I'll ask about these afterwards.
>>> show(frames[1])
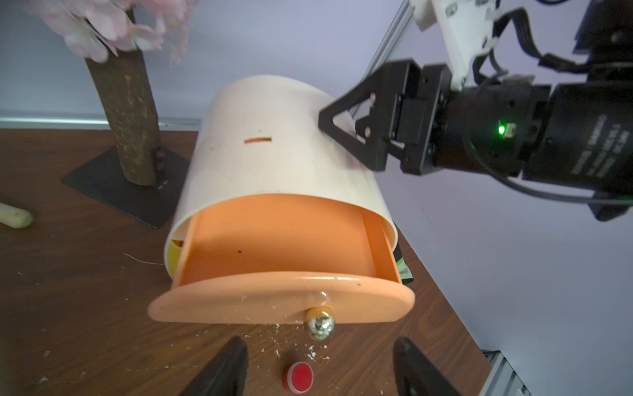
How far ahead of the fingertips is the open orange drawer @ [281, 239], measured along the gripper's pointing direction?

Roughly 113 millimeters ahead of the tips.

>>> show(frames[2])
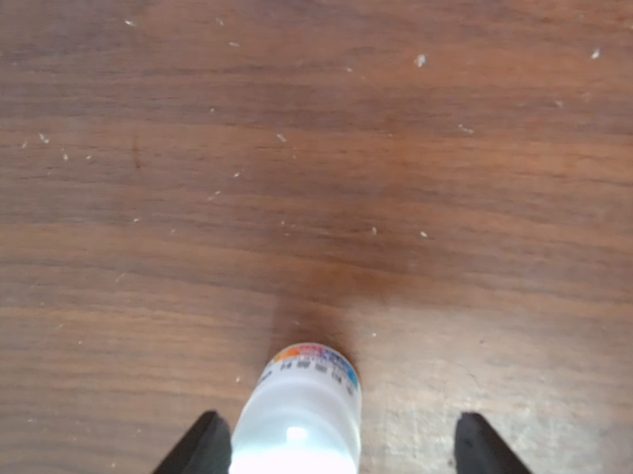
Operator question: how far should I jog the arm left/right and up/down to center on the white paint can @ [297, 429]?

Roughly 10 millimeters left and 7 millimeters down.

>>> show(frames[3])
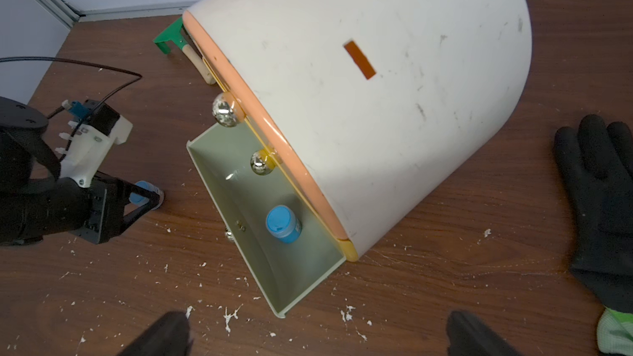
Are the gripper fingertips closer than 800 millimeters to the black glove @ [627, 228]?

yep

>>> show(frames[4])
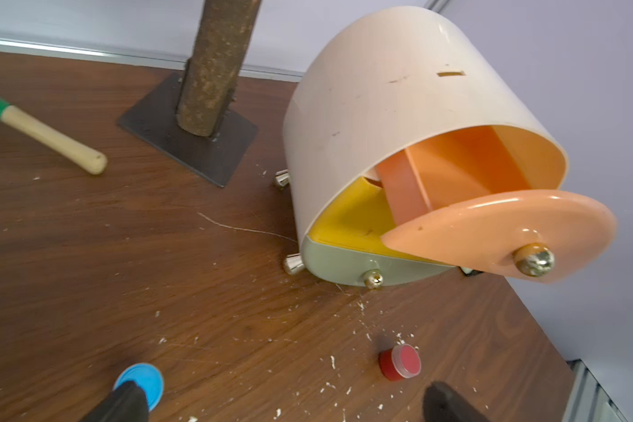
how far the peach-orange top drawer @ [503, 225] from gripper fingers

It's 171 millimeters.

